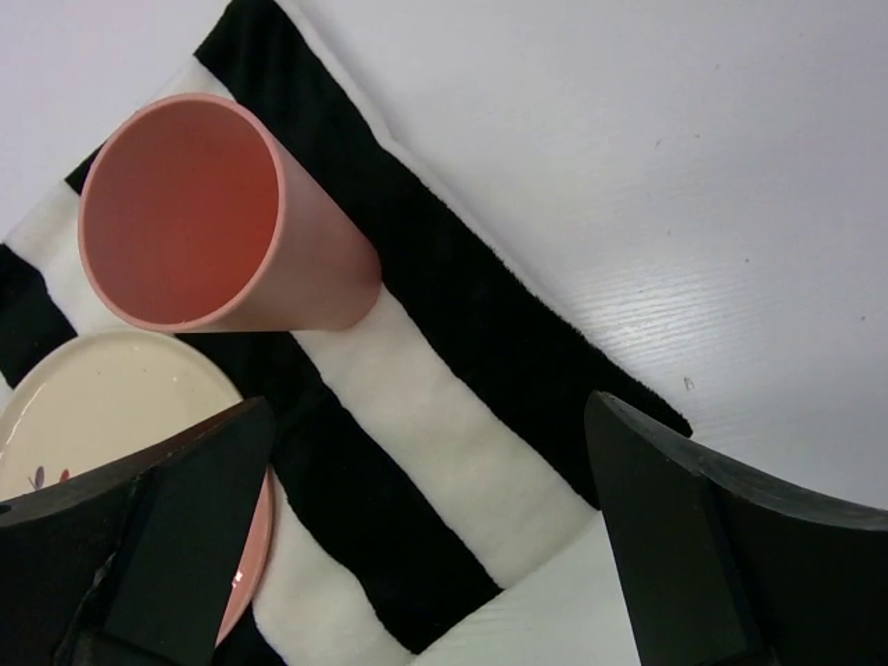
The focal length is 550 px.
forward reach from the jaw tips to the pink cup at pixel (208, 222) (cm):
11.9
